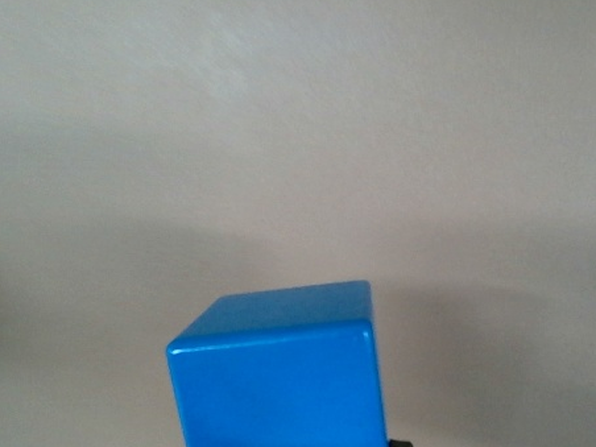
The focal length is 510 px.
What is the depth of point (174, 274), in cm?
28.8
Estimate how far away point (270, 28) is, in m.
0.25
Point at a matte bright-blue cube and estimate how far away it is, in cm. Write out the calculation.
Position in the image: (276, 379)
Opposite edges: (180, 412), (380, 390)
Apparent size = sqrt((380 - 180)^2 + (412 - 390)^2) = 201 px
Actual size ≈ 5.1 cm
Depth = focal length * actual size / apparent size = 510 * 5.1 / 201 = 12.9 cm
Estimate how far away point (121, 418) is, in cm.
32.0
